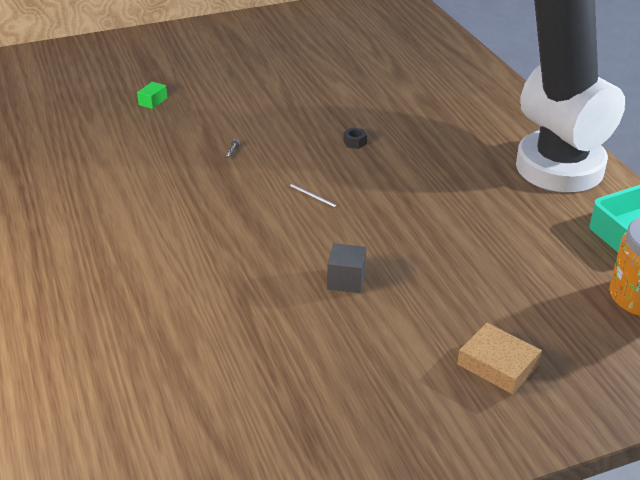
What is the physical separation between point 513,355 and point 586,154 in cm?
41.6

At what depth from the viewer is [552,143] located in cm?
129.1

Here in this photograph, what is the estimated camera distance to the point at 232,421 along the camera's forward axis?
38.20 inches

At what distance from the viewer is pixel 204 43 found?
168.2 cm

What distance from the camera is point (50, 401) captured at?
99.3cm

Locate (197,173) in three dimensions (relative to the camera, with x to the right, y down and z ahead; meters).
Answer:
(-0.180, -0.098, 1.343)

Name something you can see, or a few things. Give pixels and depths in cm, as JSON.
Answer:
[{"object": "box", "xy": [499, 357], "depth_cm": 101.1}]

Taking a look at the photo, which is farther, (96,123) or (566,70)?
(96,123)

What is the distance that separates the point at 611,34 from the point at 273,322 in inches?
126.49

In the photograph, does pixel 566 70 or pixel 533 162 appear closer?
pixel 566 70

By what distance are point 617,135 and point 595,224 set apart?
2.146 meters

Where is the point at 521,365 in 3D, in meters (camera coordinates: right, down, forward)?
(0.220, 0.137, 1.001)

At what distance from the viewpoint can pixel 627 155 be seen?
312.5 cm

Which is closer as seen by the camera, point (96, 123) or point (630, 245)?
point (630, 245)

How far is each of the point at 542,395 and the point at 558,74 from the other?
1.462 feet

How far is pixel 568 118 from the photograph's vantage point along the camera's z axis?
4.037ft

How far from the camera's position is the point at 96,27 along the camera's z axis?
1.716m

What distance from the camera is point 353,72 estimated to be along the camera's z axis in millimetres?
1592
